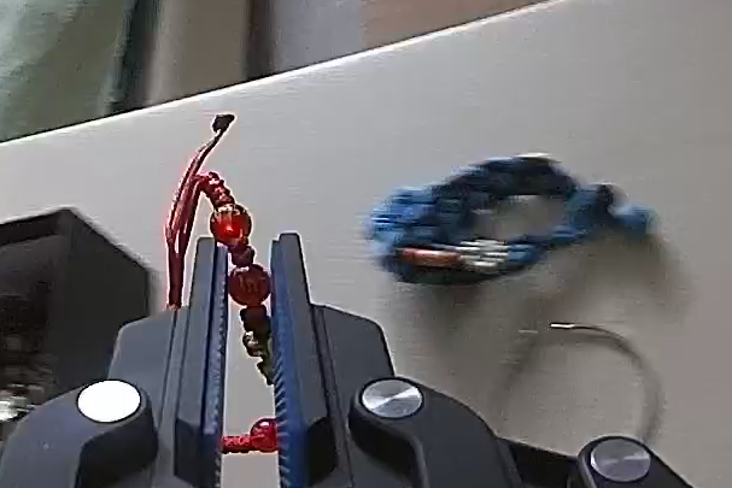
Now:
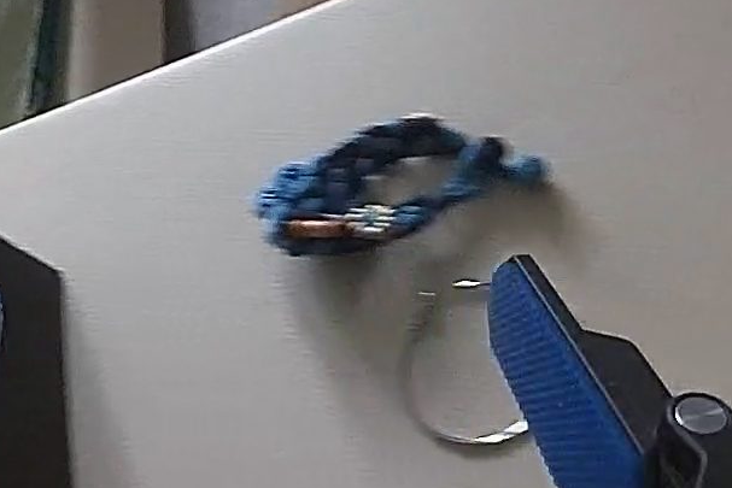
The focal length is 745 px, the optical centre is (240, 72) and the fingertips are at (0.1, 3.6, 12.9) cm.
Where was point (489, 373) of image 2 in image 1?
[578, 415]
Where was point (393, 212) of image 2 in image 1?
[506, 249]
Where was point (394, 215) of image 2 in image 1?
[507, 251]
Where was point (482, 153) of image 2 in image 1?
[595, 200]
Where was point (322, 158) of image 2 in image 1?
[437, 187]
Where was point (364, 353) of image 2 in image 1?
[460, 385]
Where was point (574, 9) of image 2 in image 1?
[687, 66]
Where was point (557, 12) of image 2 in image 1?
[671, 67]
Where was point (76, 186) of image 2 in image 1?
[173, 184]
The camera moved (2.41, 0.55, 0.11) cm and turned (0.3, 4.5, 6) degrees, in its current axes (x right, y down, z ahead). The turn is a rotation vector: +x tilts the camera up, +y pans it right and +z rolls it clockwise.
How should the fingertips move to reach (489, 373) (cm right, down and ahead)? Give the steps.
In image 1: (578, 415)
Lens distortion: too large to triangulate
Depth ≈ 20.0 cm
Right of the camera ≈ 7.4 cm
Down from the camera ≈ 9.0 cm
From the fingertips = (right, down, depth) − fingertips = (7.4, 9.0, 20.0) − (0.1, 3.6, 12.9) = (7.3, 5.4, 7.1) cm
Between the fingers? no
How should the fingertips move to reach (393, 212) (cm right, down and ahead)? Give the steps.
In image 1: (506, 249)
Lens distortion: too large to triangulate
Depth ≈ 23.1 cm
Right of the camera ≈ 4.9 cm
Down from the camera ≈ 4.5 cm
From the fingertips = (right, down, depth) − fingertips = (4.9, 4.5, 23.1) − (0.1, 3.6, 12.9) = (4.8, 0.9, 10.2) cm
Between the fingers? no
